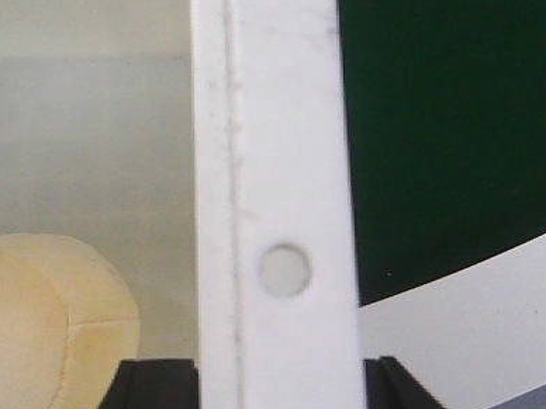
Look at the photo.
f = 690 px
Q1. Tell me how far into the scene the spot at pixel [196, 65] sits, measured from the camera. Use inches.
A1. Depth: 3.9 in.

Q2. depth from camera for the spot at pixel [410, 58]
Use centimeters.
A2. Roughly 43.5 cm.

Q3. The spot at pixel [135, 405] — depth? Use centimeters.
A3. Estimated at 9.6 cm.

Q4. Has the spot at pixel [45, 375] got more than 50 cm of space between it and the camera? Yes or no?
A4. No.

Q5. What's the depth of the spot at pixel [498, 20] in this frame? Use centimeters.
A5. Its depth is about 44.6 cm.

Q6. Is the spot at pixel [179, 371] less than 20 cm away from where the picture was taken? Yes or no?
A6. Yes.

